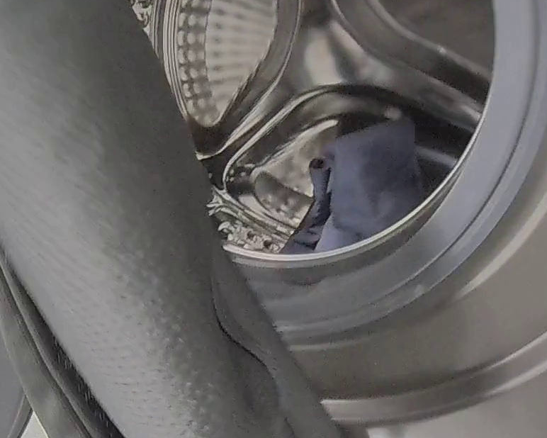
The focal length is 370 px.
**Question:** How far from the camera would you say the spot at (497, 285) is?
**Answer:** Around 0.15 metres

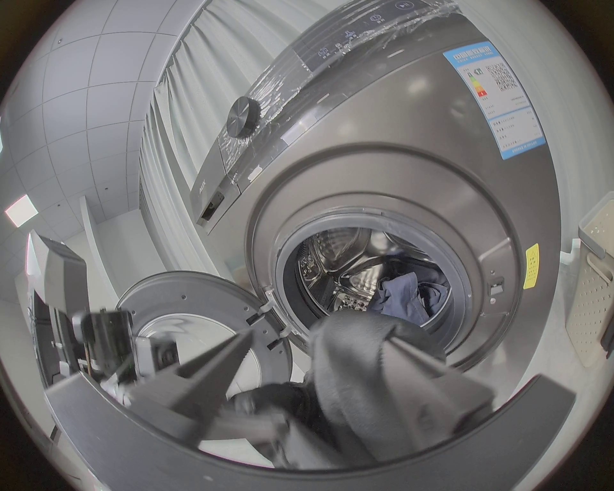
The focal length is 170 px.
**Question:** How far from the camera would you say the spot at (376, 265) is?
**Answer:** Around 0.51 metres

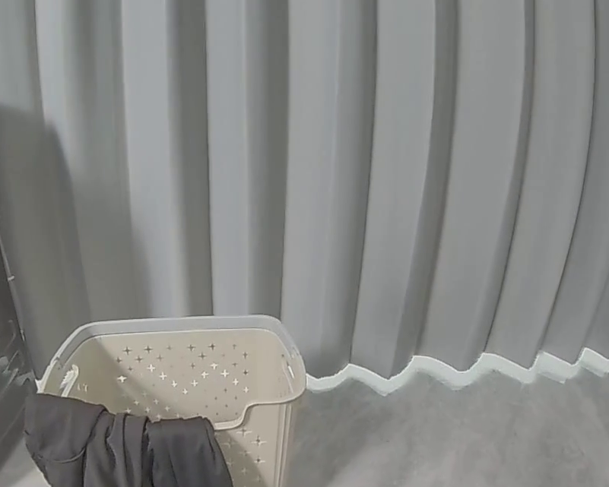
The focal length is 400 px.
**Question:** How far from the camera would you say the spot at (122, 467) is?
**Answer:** Around 0.41 metres

